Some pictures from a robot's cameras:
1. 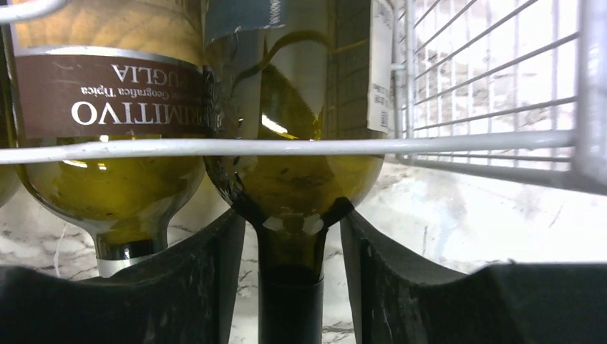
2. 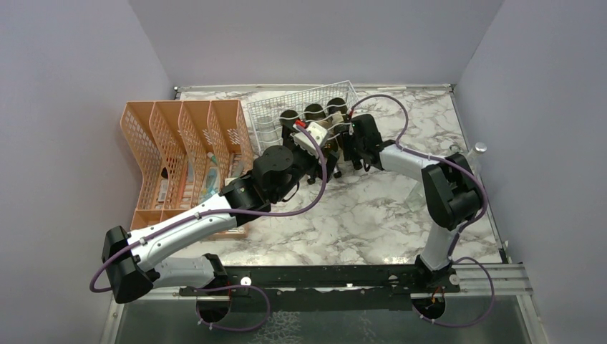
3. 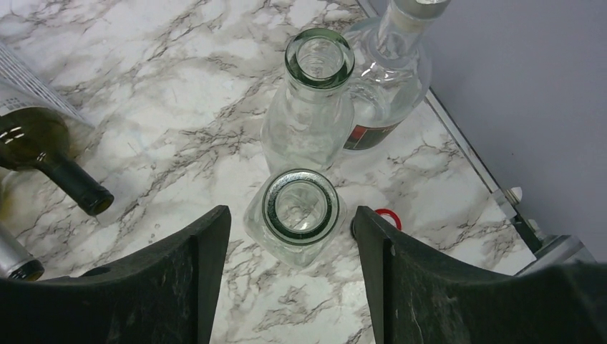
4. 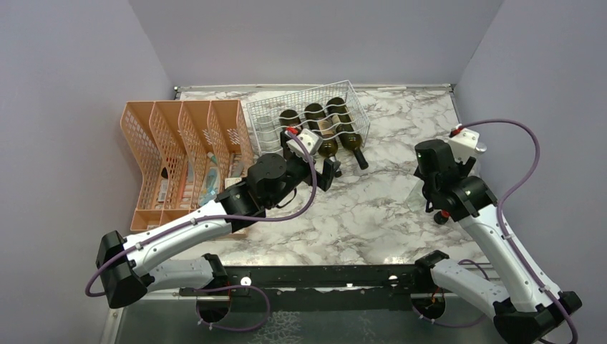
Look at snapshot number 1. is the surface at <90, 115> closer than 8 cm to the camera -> no
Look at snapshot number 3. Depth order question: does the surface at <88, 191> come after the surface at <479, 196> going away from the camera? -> no
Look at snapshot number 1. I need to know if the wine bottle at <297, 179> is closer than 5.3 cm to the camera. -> no
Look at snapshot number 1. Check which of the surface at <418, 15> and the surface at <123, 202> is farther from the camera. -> surface at <418, 15>
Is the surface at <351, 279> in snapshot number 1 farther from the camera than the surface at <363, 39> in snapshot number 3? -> no
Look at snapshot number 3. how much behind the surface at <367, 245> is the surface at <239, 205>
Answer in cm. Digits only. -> 24.5
